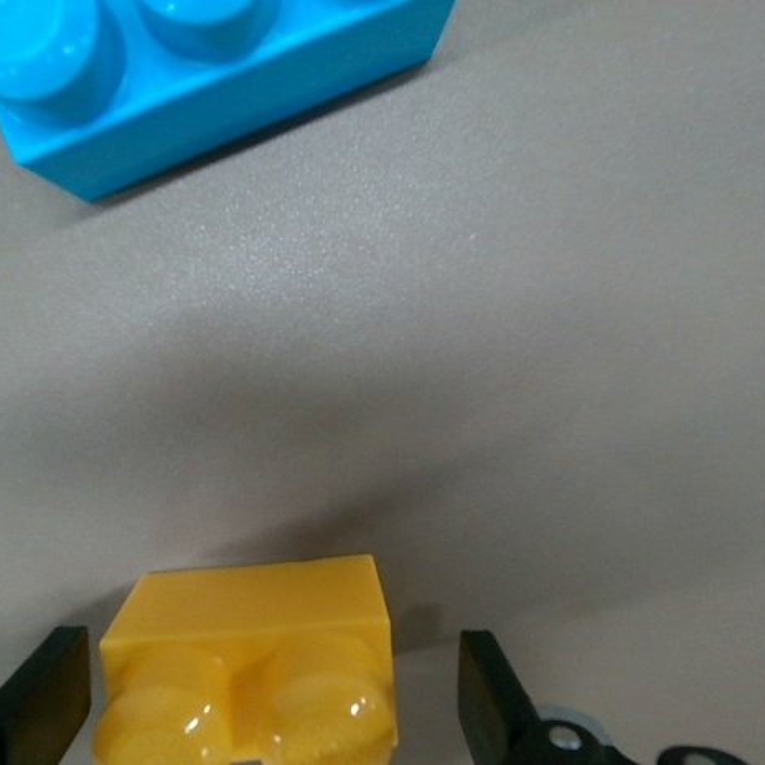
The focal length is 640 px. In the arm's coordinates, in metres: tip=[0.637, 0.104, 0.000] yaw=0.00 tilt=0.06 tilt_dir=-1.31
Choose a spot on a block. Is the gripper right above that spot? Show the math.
Block: at (246, 676)
Where the gripper would land: (276, 644)
Gap right in the picture ≈ -0.004 m
Gap up in the picture ≈ 0.008 m (measured parallel to the ground, though from here the point appears below the landing spot)
Picture right, in the arm's axes = (cos(yaw), sin(yaw)) = (cos(0.00), sin(0.00)) = (1.000, 0.000)
Picture up, in the arm's axes = (-sin(yaw), cos(yaw)) = (0.000, 1.000)
Move = gap right · picture right + gap up · picture up = -0.004 · (1.000, 0.000) + 0.008 · (0.000, 1.000) = (-0.004, 0.008) m
Goal = tip + move = (0.637, 0.104) + (-0.004, 0.008) = (0.633, 0.112) m
Length of the move = √((-0.004)² + 0.008²) = 0.009 m
Lined up (within 0.02 m)? 0.009 < 0.02, so yes
